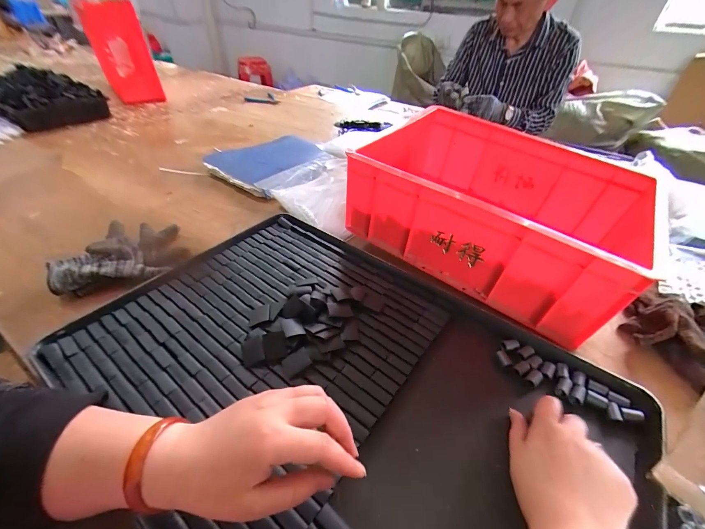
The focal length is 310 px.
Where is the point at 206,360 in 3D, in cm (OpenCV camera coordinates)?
(-16.9, 11.2, 36.3)

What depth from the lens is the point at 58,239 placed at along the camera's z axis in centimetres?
54.1

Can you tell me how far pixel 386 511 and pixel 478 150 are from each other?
23.91 inches

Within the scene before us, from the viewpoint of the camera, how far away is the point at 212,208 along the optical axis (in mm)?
641

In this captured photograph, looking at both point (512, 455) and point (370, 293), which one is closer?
point (512, 455)

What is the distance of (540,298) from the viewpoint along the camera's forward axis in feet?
1.326

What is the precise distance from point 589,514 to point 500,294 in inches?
10.00

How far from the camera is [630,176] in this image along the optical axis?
48.7cm

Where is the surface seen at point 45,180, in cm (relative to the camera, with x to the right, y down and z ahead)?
(-70.8, -19.4, 71.9)

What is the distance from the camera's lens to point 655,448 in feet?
1.022

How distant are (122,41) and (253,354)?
4.109 ft

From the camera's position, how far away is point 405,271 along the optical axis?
0.482 metres

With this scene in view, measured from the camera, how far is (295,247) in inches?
21.01

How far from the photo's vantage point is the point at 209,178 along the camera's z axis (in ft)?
2.457

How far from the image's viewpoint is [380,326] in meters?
0.409

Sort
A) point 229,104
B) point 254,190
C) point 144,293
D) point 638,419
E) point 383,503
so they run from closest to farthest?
point 383,503
point 638,419
point 144,293
point 254,190
point 229,104

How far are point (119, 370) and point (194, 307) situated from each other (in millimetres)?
107

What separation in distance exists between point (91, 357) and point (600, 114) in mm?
2736

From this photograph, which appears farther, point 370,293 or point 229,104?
point 229,104

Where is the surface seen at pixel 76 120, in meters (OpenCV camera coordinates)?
(-0.868, -0.452, 0.982)

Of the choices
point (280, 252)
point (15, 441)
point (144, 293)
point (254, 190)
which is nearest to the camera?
point (15, 441)

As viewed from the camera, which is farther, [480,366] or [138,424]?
[480,366]

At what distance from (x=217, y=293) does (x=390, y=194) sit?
0.944 ft
